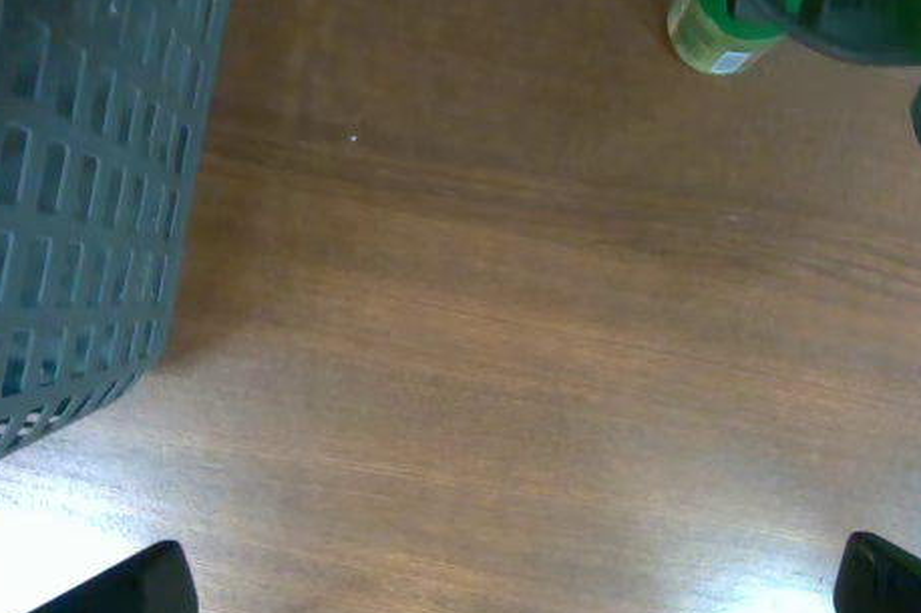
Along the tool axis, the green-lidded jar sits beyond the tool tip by 12.9 inches.
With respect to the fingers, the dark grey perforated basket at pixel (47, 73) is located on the left.
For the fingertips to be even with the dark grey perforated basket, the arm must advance 7.0 inches.
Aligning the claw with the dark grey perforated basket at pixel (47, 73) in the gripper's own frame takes 6.6 inches left and 2.3 inches up.
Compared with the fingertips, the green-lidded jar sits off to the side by 4.4 inches right.
